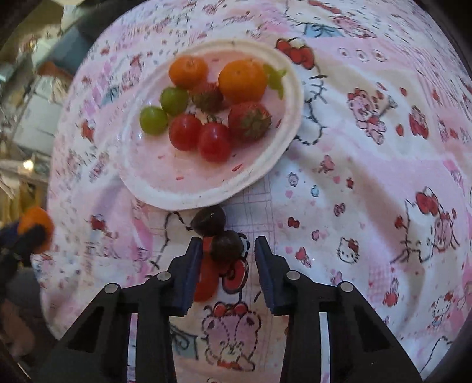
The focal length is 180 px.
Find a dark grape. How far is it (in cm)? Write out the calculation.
Location: (227, 245)
Opposite edges: (210, 256), (241, 240)
Apparent size = sqrt((241 - 210)^2 + (256 - 240)^2) = 35 px
Actual size: about 2.5 cm
Depth = focal length * actual size / apparent size = 180 * 2.5 / 35 = 12.9 cm
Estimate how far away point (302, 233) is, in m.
0.118
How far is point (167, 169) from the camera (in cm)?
16.8
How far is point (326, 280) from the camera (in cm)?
10.0
